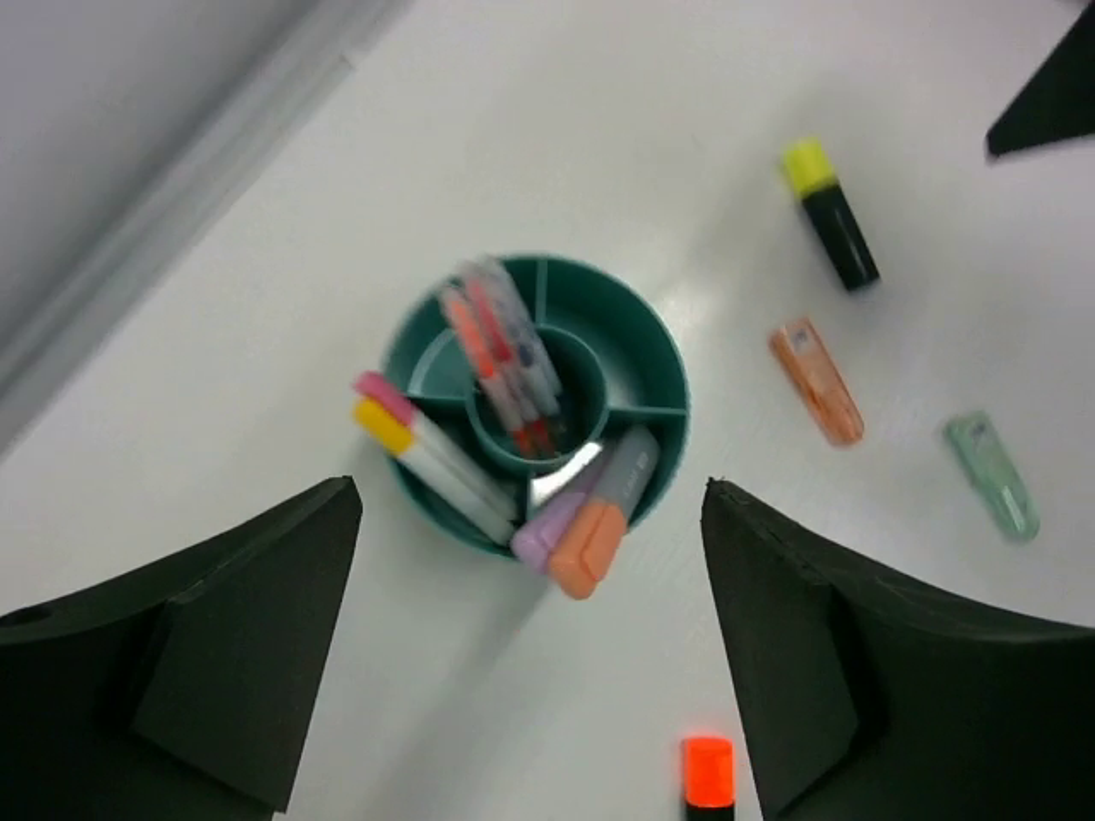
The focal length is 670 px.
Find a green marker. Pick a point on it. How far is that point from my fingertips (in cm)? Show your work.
Where the fingertips would meet: pixel (523, 494), depth ≈ 14.9 cm
Green marker: pixel (970, 435), depth ≈ 42.0 cm
Forward = object depth - fingertip depth = 42.0 - 14.9 = 27.1 cm
Right of the fingertips ≈ 27.1 cm
Down from the fingertips ≈ -0.3 cm
Distance = sqrt(forward^2 + right^2 + down^2) = sqrt(27.1^2 + 27.1^2 + (-0.3)^2) = 38.3 cm
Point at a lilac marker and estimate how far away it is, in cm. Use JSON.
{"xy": [534, 543], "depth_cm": 28.6}
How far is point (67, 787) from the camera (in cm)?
6.6
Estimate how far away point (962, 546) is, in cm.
42.0
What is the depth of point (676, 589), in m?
0.401
